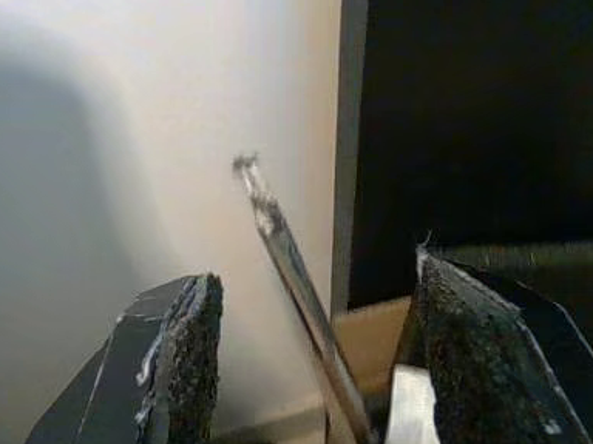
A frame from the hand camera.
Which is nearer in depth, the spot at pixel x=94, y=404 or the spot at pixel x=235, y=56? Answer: the spot at pixel x=94, y=404
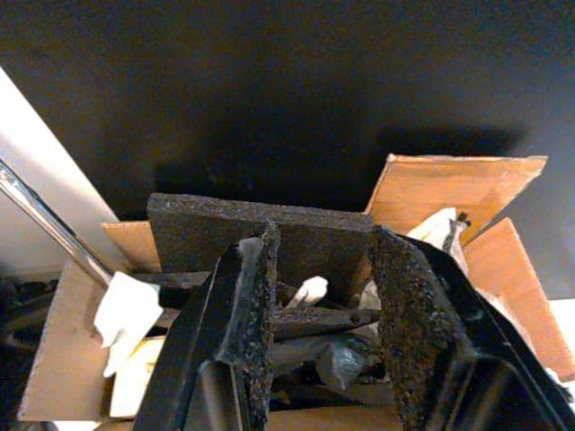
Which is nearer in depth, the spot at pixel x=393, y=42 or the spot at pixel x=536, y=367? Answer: the spot at pixel x=536, y=367
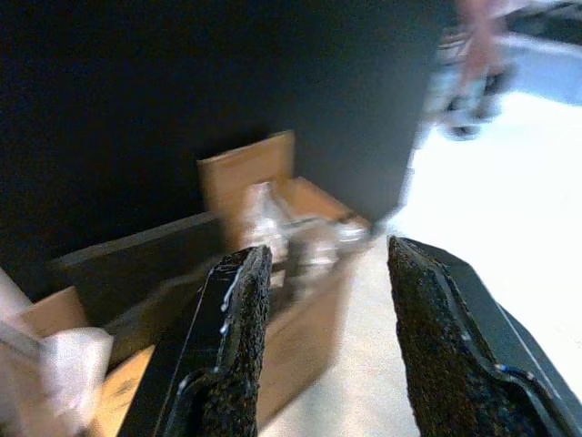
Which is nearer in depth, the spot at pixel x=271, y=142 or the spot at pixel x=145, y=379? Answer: the spot at pixel x=145, y=379
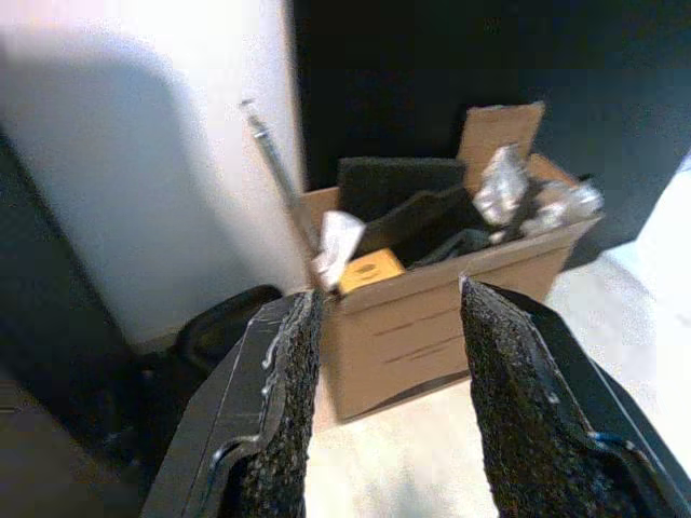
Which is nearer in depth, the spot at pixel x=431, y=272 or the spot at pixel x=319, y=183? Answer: the spot at pixel x=431, y=272
